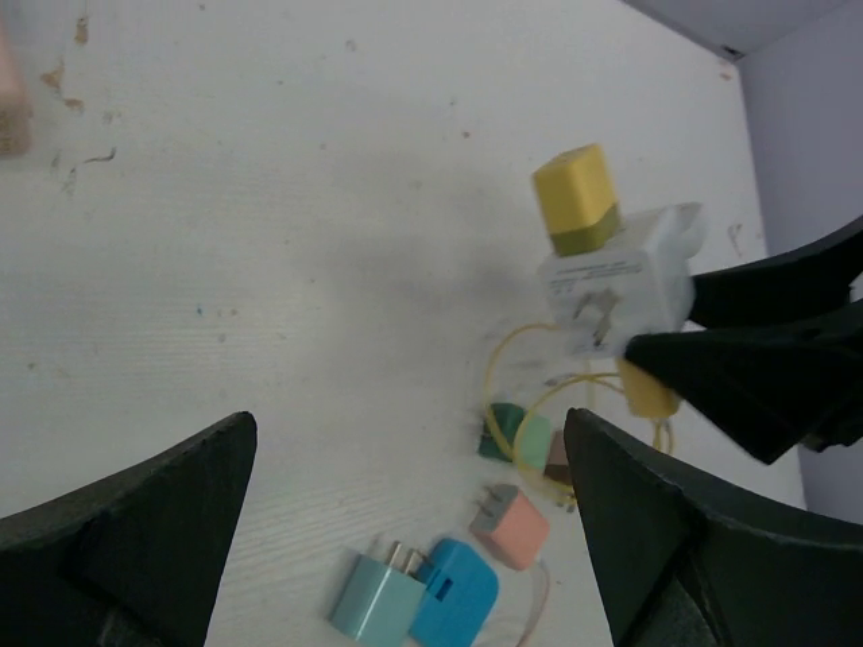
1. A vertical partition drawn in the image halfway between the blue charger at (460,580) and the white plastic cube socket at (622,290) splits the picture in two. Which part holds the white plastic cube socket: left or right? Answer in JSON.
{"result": "right"}
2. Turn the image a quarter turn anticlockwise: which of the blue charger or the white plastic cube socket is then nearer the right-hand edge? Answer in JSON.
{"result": "the blue charger"}
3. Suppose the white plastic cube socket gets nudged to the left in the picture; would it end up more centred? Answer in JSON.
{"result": "yes"}
